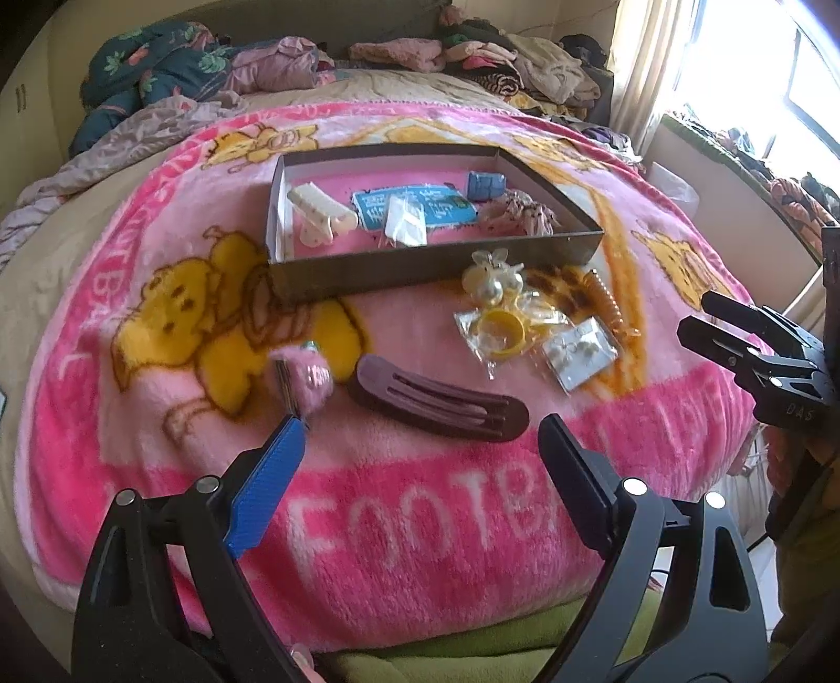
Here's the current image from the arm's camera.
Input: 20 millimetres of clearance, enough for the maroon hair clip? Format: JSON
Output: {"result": false}
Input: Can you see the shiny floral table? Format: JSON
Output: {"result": false}
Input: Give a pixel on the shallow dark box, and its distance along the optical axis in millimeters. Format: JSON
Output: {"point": [431, 266], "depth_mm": 232}
